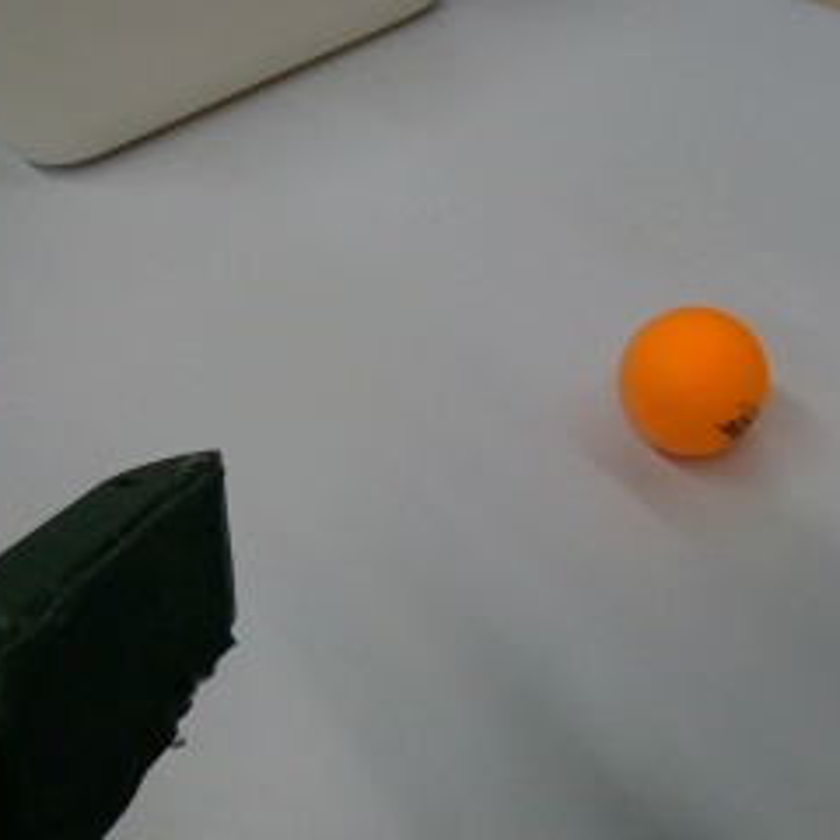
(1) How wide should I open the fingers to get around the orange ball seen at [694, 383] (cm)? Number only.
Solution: 3.9
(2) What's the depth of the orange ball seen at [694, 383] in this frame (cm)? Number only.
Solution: 19.5
